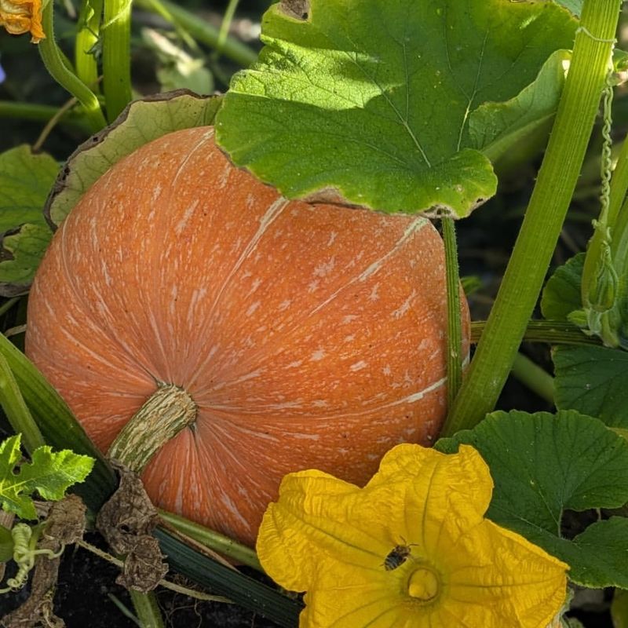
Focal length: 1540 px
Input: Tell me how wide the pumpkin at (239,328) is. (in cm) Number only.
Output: 23.5
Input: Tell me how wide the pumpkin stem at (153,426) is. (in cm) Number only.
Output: 2.4
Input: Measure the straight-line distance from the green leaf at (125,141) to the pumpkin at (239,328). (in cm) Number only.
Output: 17.2
